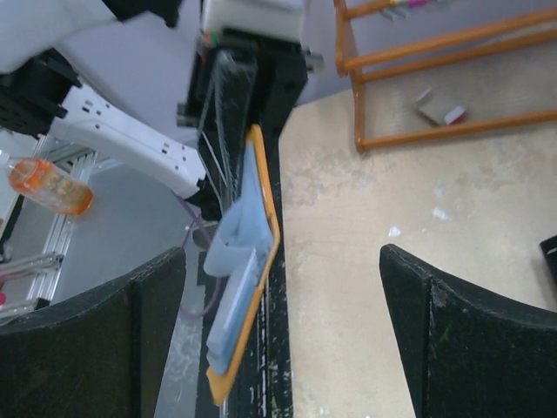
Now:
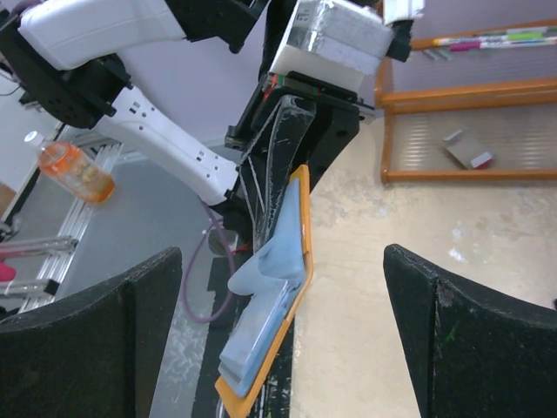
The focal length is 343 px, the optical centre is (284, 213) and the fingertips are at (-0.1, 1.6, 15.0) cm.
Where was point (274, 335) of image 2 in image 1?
[248, 307]
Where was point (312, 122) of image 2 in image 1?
[256, 78]
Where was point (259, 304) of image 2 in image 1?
[233, 279]
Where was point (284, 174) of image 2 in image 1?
[238, 142]
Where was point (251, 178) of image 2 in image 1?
[209, 155]
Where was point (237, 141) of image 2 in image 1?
[188, 118]
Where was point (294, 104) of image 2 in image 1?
[231, 58]
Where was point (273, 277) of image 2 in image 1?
[242, 247]
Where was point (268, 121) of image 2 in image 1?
[211, 86]
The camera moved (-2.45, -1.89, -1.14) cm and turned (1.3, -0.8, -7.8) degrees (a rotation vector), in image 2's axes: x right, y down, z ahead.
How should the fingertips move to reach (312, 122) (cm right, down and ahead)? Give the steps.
Same point in image 1: (256, 78)
Lens distortion: small
With the camera's turn undone = (256, 78) rotated by (-1.3, 0.8, 7.8) degrees = (279, 85)
Disparity in y = 85 − 122 = -37 px
Pixels from centre = 85 − 213 = -128 px
Depth = (focal length × move down − pixels from centre × move ahead) ÷ disparity = (343 × (-1.89) − (-128) × (-1.14)) ÷ (-37) = (-648.27 − 145.92) ÷ (-37) = -794.19 ÷ (-37) = 21.5 cm
Right of the camera = (x − centre x) × depth ÷ focal length = (312 − 284) × 21.5 ÷ 343 = 1.8 cm
Down from the camera = (y − centre y) × depth ÷ focal length = (122 − 213) × 21.5 ÷ 343 = -5.7 cm
Offset = (right, down, depth) − fingertips = (1.8, -5.7, 21.5) − (-0.1, 1.6, 15.0) = (1.9, -7.3, 6.5) cm
Between the fingers? no
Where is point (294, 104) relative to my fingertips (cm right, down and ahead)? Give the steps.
Same point in image 1: (231, 58)
Lens distortion: small
With the camera's turn undone = (231, 58) rotated by (-1.3, 0.8, 7.8) degrees = (257, 62)
Disparity in y = 62 − 104 = -42 px
Pixels from centre = 62 − 213 = -151 px
Depth = (focal length × move down − pixels from centre × move ahead) ÷ disparity = (343 × (-1.89) − (-151) × (-1.14)) ÷ (-42) = (-648.27 − 172.14) ÷ (-42) = -820.41 ÷ (-42) = 19.5 cm
Right of the camera = (x − centre x) × depth ÷ focal length = (294 − 284) × 19.5 ÷ 343 = 0.6 cm
Down from the camera = (y − centre y) × depth ÷ focal length = (104 − 213) × 19.5 ÷ 343 = -6.2 cm
Offset = (right, down, depth) − fingertips = (0.6, -6.2, 19.5) − (-0.1, 1.6, 15.0) = (0.7, -7.8, 4.5) cm
Between the fingers? no
